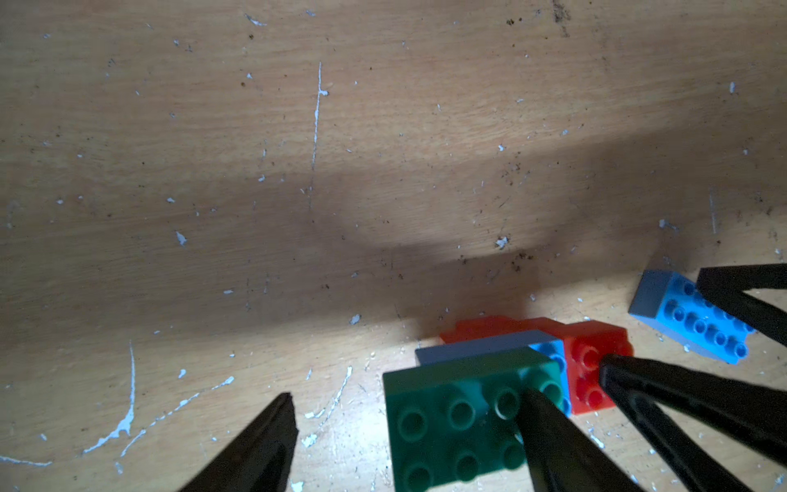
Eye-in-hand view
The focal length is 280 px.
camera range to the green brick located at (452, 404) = 7.8 cm
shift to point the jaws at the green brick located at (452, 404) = right: 1.4 cm / up: 1.6 cm
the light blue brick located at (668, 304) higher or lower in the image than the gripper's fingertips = higher
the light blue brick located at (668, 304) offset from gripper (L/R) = right: 15.5 cm
